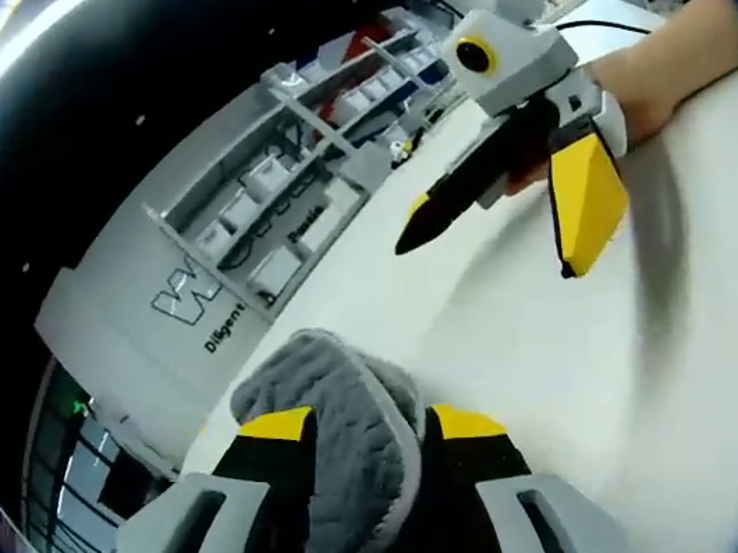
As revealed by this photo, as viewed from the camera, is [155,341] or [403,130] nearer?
[155,341]

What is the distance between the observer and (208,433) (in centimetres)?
66.2

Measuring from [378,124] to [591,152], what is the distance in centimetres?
386.3

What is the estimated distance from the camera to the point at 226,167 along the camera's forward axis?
2.295 meters

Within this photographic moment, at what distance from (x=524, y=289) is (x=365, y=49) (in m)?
4.955

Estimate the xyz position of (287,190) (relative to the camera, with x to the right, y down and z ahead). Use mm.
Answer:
(-828, -880, 2841)

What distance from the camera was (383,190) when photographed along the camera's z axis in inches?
41.38

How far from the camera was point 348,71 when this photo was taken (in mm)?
2848

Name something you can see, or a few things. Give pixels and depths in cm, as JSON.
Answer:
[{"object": "folded grey plush towel", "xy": [336, 449], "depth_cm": 13.8}]

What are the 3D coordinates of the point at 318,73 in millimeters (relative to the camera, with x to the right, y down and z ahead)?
(-534, -2139, 2541)

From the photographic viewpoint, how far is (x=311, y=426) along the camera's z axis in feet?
0.321

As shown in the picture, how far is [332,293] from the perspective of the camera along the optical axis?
0.561 m

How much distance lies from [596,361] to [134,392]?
2.857 m

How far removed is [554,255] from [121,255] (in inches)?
123.09

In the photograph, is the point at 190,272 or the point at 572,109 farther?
the point at 190,272

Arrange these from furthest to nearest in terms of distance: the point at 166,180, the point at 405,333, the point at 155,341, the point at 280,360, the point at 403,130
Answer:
1. the point at 403,130
2. the point at 166,180
3. the point at 155,341
4. the point at 280,360
5. the point at 405,333

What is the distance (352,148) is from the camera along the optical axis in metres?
2.427

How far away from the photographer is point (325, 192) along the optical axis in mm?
2555
